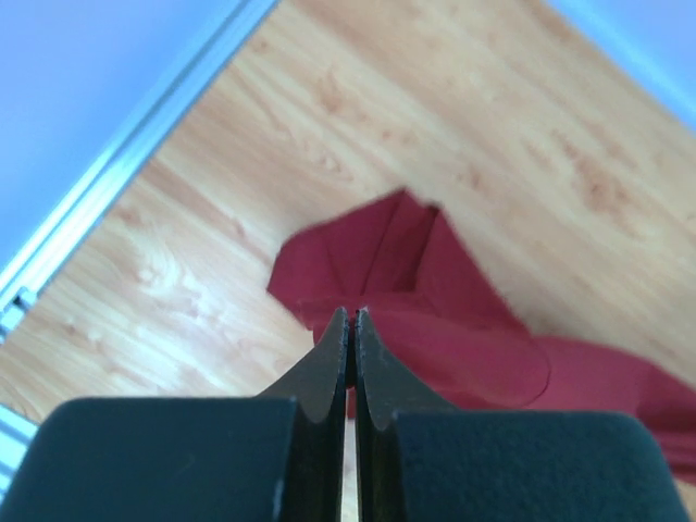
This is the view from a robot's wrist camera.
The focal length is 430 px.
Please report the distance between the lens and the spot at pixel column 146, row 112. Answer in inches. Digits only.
17
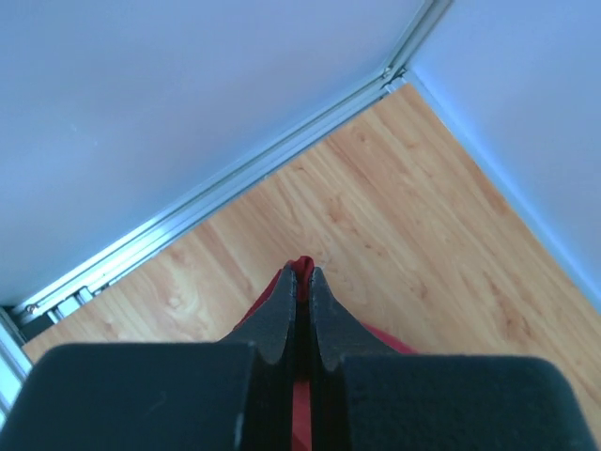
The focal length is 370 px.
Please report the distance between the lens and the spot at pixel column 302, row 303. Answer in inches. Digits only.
4
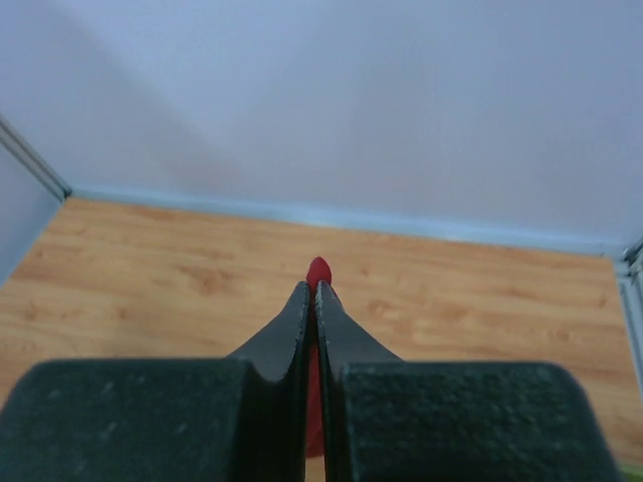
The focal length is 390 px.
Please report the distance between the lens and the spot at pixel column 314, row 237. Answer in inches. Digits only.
29
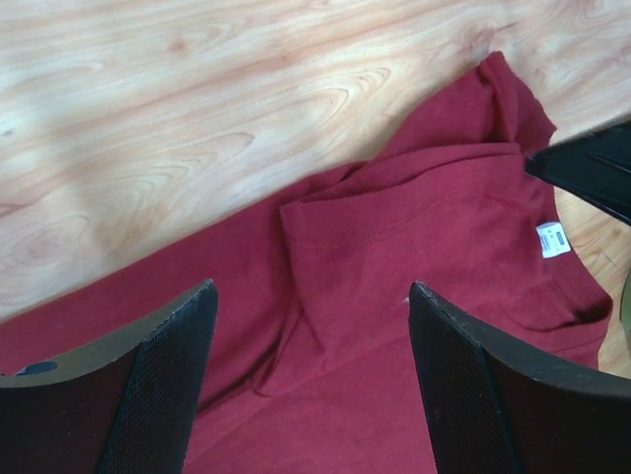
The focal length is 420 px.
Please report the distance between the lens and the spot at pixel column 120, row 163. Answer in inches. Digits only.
7
